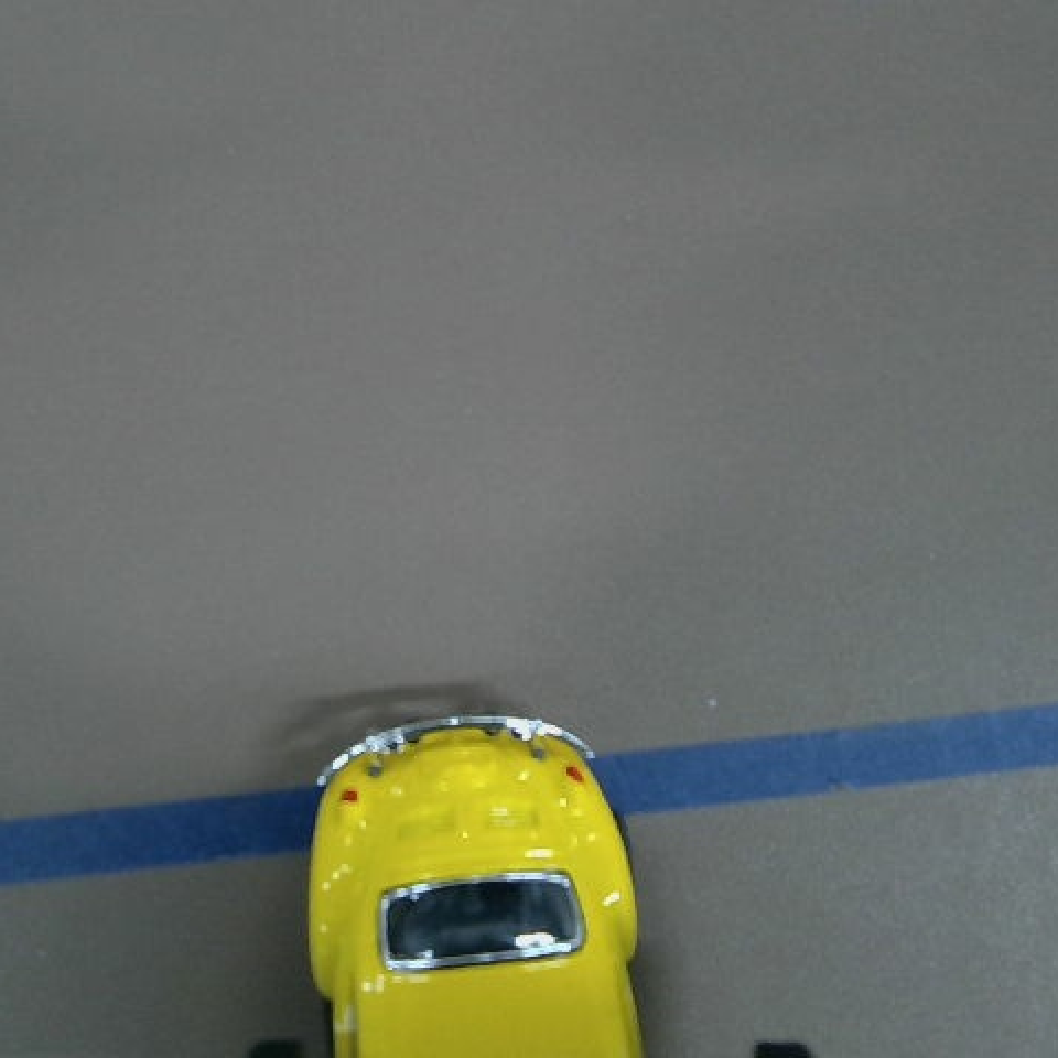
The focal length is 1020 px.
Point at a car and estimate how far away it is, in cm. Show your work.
Location: (472, 902)
Edge pixels: (309, 886), (631, 886)
Size in pixels = 631 − 309 = 322 px
Real size ≈ 4.5 cm
Distance = focal length × real size / size in pixels = 1020 × 4.5 / 322 = 14.3 cm
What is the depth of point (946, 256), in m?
0.174
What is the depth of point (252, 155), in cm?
17.1
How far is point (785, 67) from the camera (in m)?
0.175
